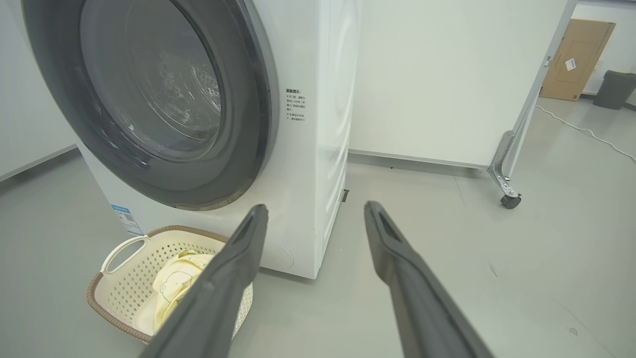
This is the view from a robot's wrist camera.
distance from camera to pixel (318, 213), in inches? 19.4 in from the camera.
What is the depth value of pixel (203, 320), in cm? Estimated at 6.0 cm.
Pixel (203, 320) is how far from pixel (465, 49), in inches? approx 40.1 in
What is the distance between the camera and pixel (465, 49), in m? 0.805 m, roughly.
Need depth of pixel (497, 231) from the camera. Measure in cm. Pixel (497, 231) sits about 77.5 cm away.
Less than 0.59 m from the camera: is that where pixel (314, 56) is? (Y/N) Y
